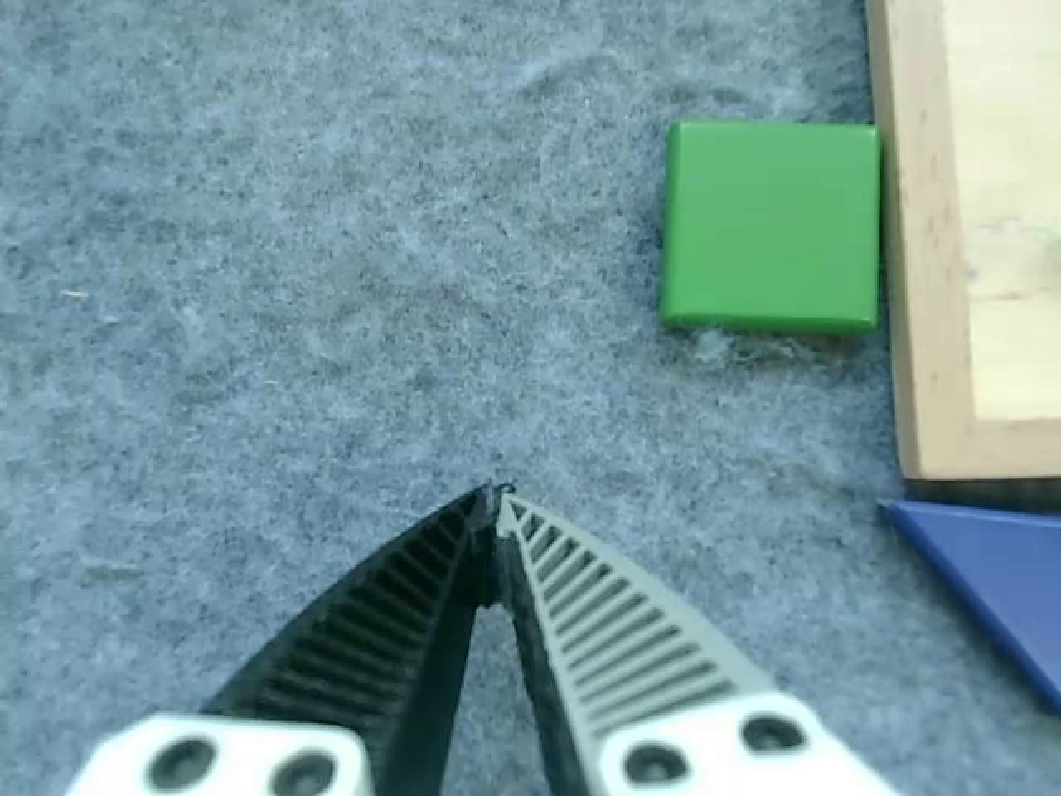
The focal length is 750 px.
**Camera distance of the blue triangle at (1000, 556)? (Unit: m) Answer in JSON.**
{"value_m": 0.117}

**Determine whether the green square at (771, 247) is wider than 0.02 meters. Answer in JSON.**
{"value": true}

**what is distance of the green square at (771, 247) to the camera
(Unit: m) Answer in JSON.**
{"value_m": 0.123}

